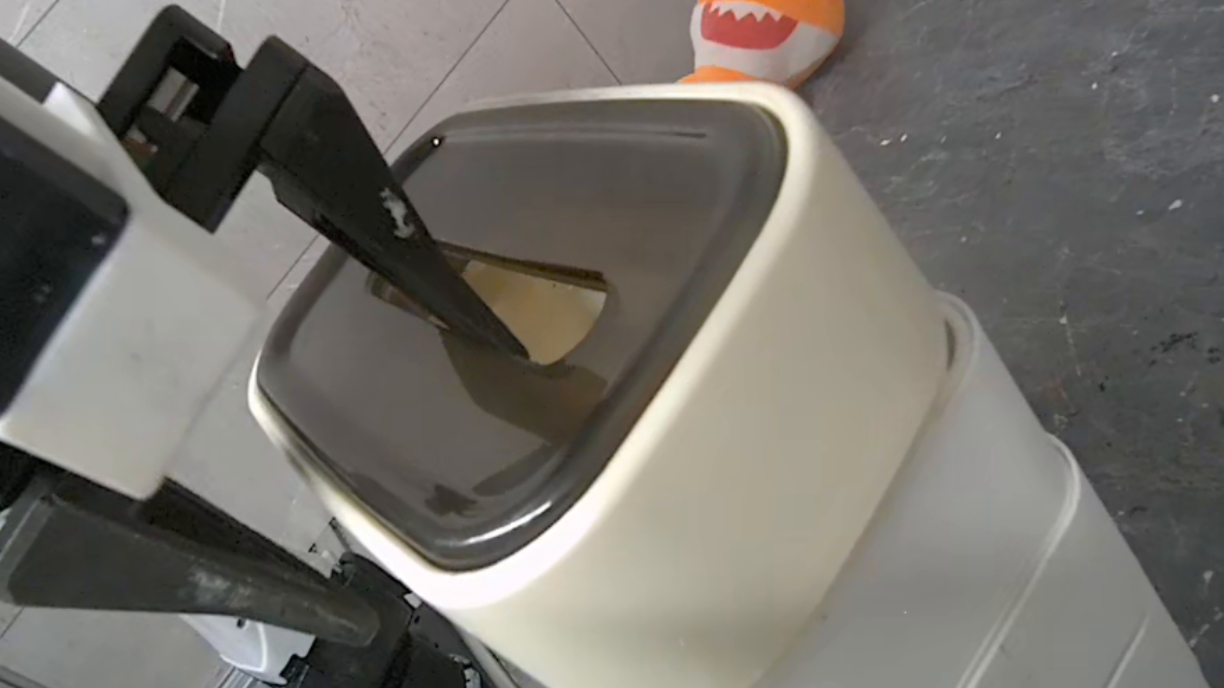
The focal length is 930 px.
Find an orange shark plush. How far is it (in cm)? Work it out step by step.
Location: (769, 17)
Opposite edges: (694, 7), (844, 18)
Apparent span = √((844 − 694)² + (18 − 7)²) = 150 px
Actual span ≈ 11.9 cm
Distance from the camera = focal length × actual span / apparent span = 930 × 11.9 / 150 = 73.8 cm
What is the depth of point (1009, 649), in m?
0.233
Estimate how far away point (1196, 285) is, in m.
0.445
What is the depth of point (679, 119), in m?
0.202
